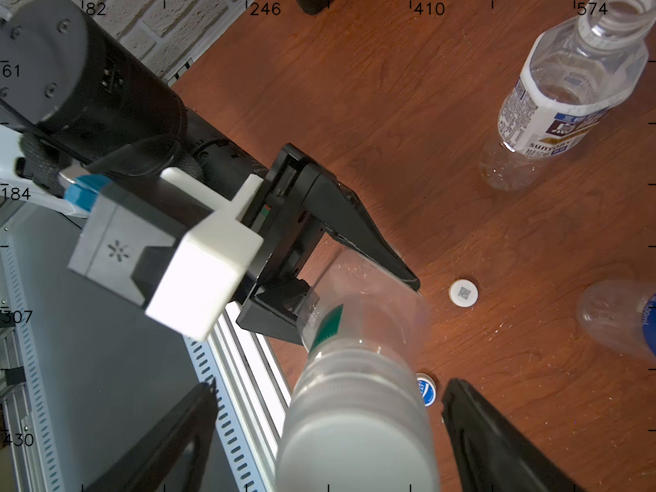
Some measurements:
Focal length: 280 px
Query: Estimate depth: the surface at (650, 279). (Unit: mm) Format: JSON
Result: {"result_mm": 275}
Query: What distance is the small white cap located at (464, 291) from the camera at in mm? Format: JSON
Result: {"result_mm": 320}
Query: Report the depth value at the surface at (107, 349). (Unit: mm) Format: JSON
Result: {"result_mm": 494}
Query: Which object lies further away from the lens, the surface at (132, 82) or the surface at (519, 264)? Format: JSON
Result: {"result": "surface at (519, 264)"}
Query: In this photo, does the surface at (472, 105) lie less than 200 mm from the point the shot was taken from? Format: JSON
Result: {"result": false}
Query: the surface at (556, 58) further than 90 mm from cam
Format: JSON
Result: {"result": true}
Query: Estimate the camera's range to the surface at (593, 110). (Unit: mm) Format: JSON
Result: {"result_mm": 167}
